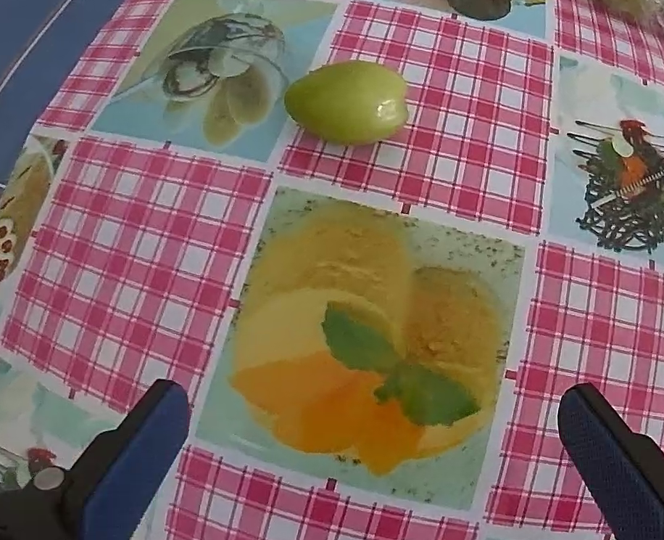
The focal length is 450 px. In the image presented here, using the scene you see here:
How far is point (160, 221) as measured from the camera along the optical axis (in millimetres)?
197

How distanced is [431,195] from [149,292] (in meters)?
0.133

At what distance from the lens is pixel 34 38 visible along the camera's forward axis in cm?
25.7

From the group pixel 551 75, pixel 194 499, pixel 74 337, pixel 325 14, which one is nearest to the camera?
pixel 194 499

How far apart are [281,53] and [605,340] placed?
21.7 cm

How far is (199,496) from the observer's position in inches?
6.27

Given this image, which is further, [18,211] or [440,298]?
[18,211]

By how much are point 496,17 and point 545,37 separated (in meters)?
0.032

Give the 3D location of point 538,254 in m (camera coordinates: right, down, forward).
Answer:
(0.089, -0.006, 0.179)

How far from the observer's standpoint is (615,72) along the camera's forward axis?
0.203 meters

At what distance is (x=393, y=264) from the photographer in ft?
0.600

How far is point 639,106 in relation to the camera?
0.646 ft

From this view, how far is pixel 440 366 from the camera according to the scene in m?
0.169

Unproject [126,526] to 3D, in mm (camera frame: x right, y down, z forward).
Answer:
(-42, 51, 72)

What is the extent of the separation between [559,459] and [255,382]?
0.128 metres

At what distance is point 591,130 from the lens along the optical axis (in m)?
0.196

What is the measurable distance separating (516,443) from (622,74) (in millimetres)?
214

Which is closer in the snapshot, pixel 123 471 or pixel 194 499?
pixel 123 471

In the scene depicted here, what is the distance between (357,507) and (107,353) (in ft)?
0.408

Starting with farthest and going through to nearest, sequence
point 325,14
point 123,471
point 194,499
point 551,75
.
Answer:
point 325,14 > point 551,75 > point 194,499 > point 123,471

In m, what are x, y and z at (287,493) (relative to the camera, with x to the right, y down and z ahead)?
(-0.019, 0.087, 0.158)

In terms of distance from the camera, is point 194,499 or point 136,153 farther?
point 136,153

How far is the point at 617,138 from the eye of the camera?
193mm
